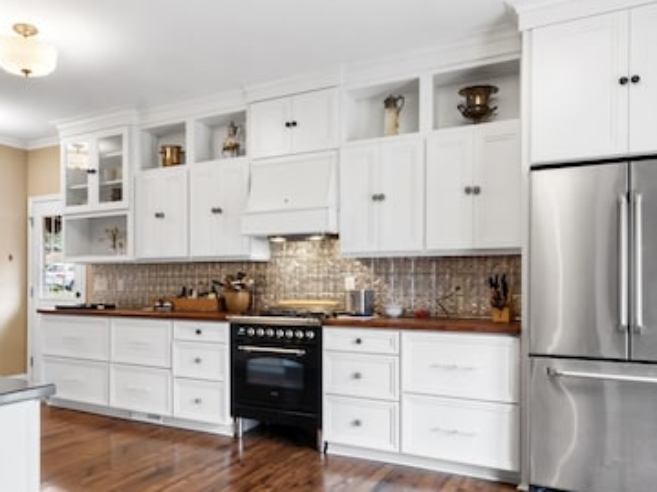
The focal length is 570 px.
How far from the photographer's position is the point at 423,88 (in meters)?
4.03

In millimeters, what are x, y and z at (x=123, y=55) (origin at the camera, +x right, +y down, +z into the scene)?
(-1392, -1283, 3810)

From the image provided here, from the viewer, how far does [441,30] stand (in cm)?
375

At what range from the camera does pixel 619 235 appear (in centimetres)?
315

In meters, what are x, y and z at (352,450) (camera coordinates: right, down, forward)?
(0.14, 1.35, 3.75)

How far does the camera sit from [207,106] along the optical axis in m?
4.75

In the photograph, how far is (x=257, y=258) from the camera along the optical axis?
15.2 ft

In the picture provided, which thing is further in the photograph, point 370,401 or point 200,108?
point 200,108

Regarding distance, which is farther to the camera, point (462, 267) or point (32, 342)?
point (32, 342)

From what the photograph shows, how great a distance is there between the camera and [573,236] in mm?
3259

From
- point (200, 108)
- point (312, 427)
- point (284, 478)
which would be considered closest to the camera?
point (284, 478)

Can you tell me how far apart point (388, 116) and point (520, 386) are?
6.73 ft

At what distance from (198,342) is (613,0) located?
323 centimetres

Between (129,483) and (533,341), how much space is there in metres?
2.37

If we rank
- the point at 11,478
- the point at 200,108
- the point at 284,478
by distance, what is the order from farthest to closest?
the point at 200,108 > the point at 284,478 > the point at 11,478

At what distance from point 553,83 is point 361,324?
171 cm

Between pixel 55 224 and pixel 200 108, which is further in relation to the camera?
pixel 55 224

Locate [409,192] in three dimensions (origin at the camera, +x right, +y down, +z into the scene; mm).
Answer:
(507, -341, 3973)

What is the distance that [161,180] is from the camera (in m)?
4.88

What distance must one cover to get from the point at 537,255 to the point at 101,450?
2943mm

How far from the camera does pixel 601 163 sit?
3.26m

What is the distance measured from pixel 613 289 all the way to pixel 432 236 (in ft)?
3.60

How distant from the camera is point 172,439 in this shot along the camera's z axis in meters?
3.94
